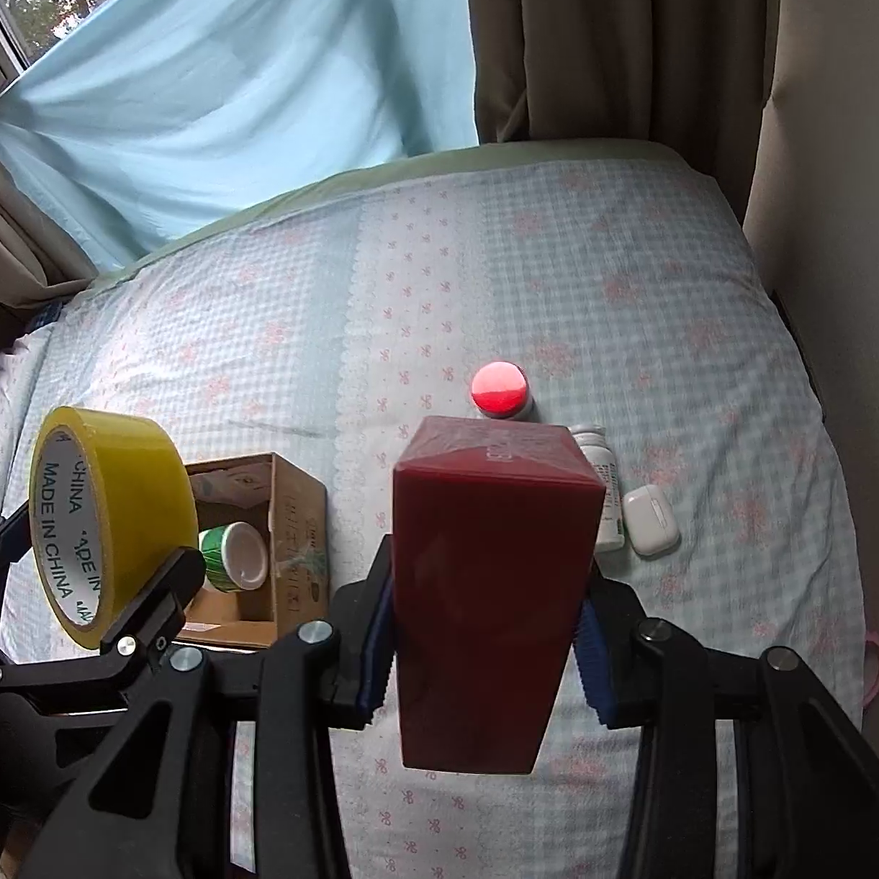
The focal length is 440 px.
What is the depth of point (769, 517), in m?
0.342
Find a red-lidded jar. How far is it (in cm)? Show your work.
Position in the image: (501, 393)
Opposite edges: (470, 390), (529, 390)
Span in pixels = 529 − 470 = 59 px
Physical span ≈ 5.5 cm
Depth = focal length × physical span / span in pixels = 440 × 5.5 / 59 = 41.0 cm
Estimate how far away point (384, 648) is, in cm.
8.2
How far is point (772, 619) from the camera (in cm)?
30.6
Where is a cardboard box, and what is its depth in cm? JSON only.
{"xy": [297, 578], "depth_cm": 34.8}
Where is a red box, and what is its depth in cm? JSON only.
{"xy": [497, 507], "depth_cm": 8.4}
